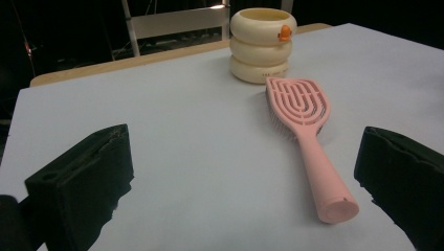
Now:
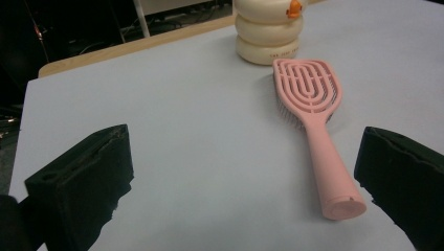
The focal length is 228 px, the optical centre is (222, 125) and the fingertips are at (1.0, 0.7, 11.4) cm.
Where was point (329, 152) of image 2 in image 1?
[322, 159]
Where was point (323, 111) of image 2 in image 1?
[313, 123]
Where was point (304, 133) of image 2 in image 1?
[297, 144]
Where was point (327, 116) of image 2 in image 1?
[317, 128]
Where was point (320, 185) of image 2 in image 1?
[315, 189]
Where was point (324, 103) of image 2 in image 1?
[314, 116]
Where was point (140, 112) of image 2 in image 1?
[135, 121]
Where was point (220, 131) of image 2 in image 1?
[215, 141]
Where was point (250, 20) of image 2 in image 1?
[245, 41]
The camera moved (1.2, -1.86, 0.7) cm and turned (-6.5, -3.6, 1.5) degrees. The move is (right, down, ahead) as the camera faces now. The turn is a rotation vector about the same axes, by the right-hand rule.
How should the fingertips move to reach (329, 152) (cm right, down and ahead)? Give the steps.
In image 1: (322, 159)
Lens distortion: small
Without the rotation = (322, 159) rotated by (6.5, 3.6, -1.5) degrees = (339, 131)
Disparity in y = 131 - 152 = -21 px
Pixels from centre = 131 - 125 = 6 px
Depth = (focal length * move down - pixels from centre * move ahead) / disparity = (228 * (-1.86) - 6 * 0.7) / (-21) = (-424.08 - 4.2) / (-21) = -428.28 / (-21) = 20.4 cm
Right of the camera = (x - centre x) * depth / focal length = (329 - 222) * 20.4 / 228 = 9.6 cm
Down from the camera = (y - centre y) * depth / focal length = (152 - 125) * 20.4 / 228 = 2.4 cm
Offset = (right, down, depth) - fingertips = (9.6, 2.4, 20.4) - (1.0, 0.7, 11.4) = (8.6, 1.7, 9.0) cm
If I closed now, would that point be between the fingertips? no
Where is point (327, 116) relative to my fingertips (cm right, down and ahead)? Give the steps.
In image 1: (317, 128)
Lens distortion: small
Without the rotation = (317, 128) rotated by (6.5, 3.6, -1.5) degrees = (335, 99)
Disparity in y = 99 - 116 = -17 px
Pixels from centre = 99 - 125 = -26 px
Depth = (focal length * move down - pixels from centre * move ahead) / disparity = (228 * (-1.86) - (-26) * 0.7) / (-17) = (-424.08 - (-18.2)) / (-17) = -405.88 / (-17) = 23.9 cm
Right of the camera = (x - centre x) * depth / focal length = (327 - 222) * 23.9 / 228 = 11.0 cm
Down from the camera = (y - centre y) * depth / focal length = (116 - 125) * 23.9 / 228 = -0.9 cm
Offset = (right, down, depth) - fingertips = (11.0, -0.9, 23.9) - (1.0, 0.7, 11.4) = (10.0, -1.6, 12.5) cm
If I closed now, would that point be between the fingertips? no
